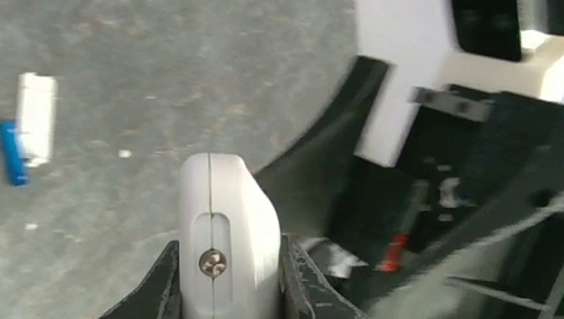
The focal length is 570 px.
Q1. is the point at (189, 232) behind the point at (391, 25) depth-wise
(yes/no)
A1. No

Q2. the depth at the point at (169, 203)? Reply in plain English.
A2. The point at (169, 203) appears at a camera distance of 487 mm.

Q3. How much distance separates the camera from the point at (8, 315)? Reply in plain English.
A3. Looking through the camera, the point at (8, 315) is about 356 mm away.

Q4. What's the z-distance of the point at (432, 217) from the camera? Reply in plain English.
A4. Looking through the camera, the point at (432, 217) is about 270 mm away.

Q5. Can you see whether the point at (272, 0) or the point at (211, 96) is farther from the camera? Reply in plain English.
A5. Of the point at (272, 0) and the point at (211, 96), the one farther from the camera is the point at (272, 0).

